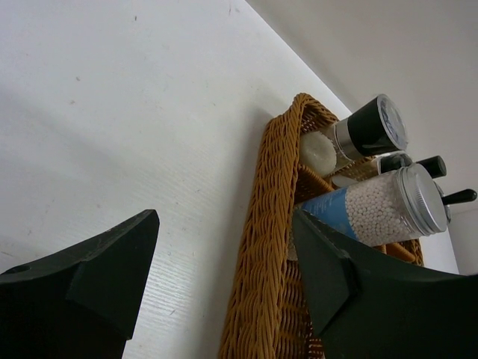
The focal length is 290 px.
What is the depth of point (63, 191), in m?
0.205
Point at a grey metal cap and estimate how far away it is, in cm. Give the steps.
Position in the image: (422, 197)
Edges: (411, 165), (434, 233)
Size in the image = √((434 − 411)² + (233 − 165)²) = 72 px
True size ≈ 5.4 cm
Depth = focal length × true size / size in the image = 290 × 5.4 / 72 = 21.8 cm
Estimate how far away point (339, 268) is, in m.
0.083
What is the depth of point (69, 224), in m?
0.201
